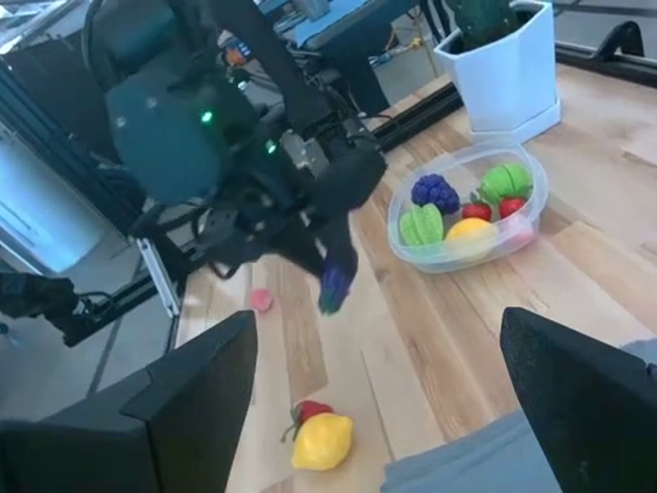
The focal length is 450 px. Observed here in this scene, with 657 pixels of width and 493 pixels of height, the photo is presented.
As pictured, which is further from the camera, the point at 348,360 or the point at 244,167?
the point at 348,360

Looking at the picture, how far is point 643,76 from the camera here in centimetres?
53.0

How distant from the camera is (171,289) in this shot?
751 mm

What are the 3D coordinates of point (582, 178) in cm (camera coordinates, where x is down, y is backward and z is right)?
(-7.4, -47.5, 27.8)

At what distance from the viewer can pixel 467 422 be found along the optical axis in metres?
0.347

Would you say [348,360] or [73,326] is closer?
[348,360]

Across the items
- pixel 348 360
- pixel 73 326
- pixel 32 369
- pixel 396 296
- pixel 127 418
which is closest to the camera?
pixel 127 418

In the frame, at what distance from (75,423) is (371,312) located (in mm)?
451

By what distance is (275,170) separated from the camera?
342 millimetres

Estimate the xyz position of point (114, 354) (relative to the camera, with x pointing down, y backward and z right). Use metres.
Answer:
(0.186, -0.771, -0.371)

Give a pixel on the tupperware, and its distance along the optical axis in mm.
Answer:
(467, 207), 480 mm

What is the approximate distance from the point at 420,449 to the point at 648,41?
260.4 centimetres

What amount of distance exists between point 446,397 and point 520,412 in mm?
64

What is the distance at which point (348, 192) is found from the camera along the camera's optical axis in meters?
0.315

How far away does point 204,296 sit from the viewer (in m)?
0.732

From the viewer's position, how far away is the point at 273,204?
1.099 ft

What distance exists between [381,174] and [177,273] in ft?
1.904

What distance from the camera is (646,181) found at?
0.425 meters
